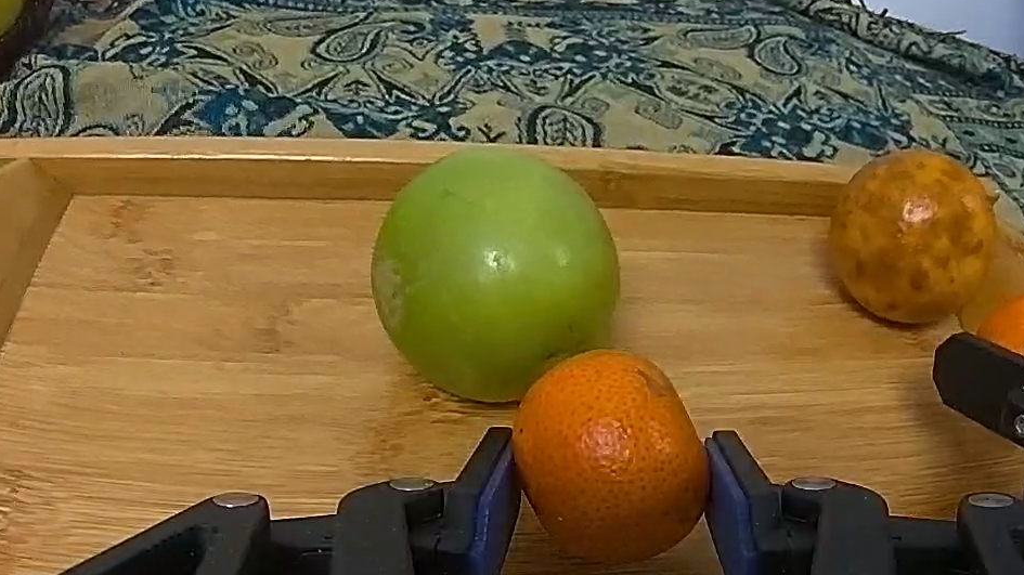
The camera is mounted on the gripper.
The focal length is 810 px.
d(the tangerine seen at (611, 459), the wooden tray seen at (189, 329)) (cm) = 13.8
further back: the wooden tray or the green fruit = wooden tray
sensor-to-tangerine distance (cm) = 13.1
